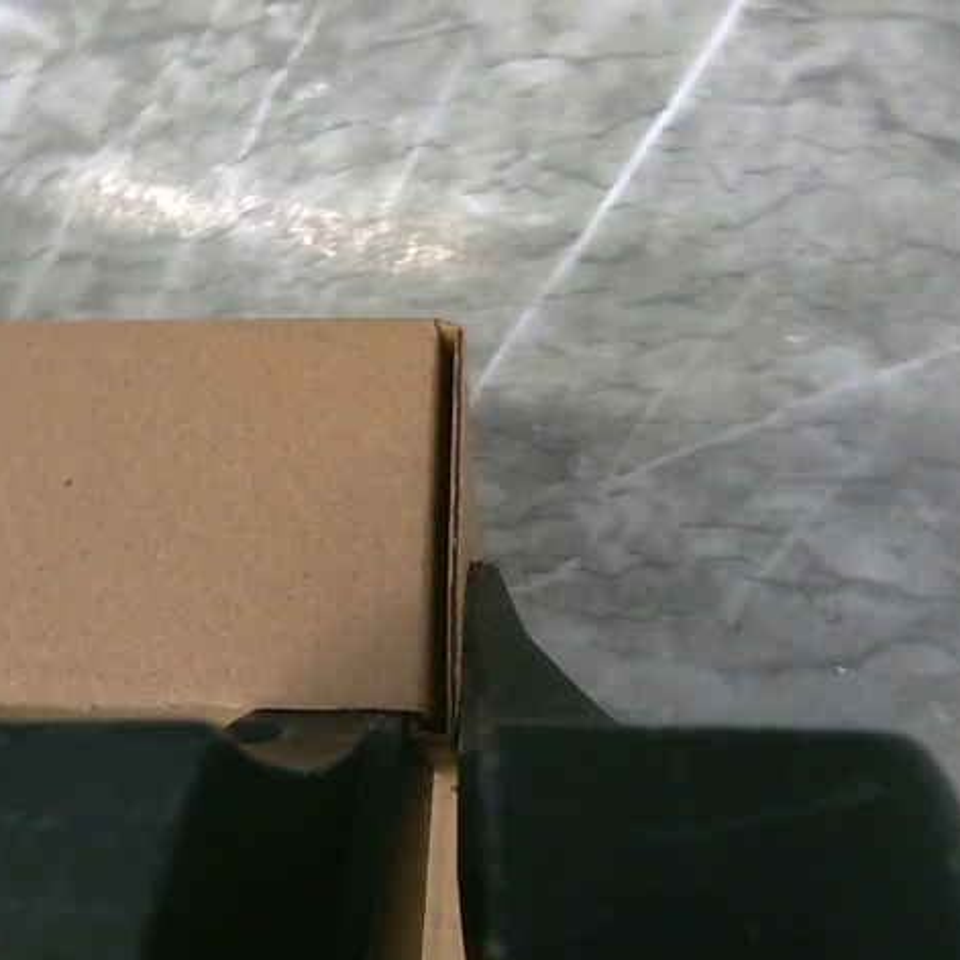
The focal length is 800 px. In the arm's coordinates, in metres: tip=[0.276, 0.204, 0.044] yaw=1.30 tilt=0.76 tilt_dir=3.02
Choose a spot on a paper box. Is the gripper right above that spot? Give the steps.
Paper box: pixel (121, 510)
Spot straight below the gripper: (481, 547)
Gap right in the picture ≈ -0.031 m
Gap up in the picture ≈ 0.022 m
Picture right, in the arm's axes = (cos(yaw), sin(yaw)) = (cos(1.30), sin(1.30)) = (0.267, 0.964)
Picture up, in the arm's axes = (-sin(yaw), cos(yaw)) = (-0.964, 0.267)
Move = gap right · picture right + gap up · picture up = -0.031 · (0.267, 0.964) + 0.022 · (-0.964, 0.267) = (-0.029, -0.024) m
Target = tip + move = (0.276, 0.204) + (-0.029, -0.024) = (0.247, 0.180) m
Length of the move = √((-0.029)² + (-0.024)²) = 0.038 m
Lined up (within 0.02 m)? 0.038 ≥ 0.02, so no
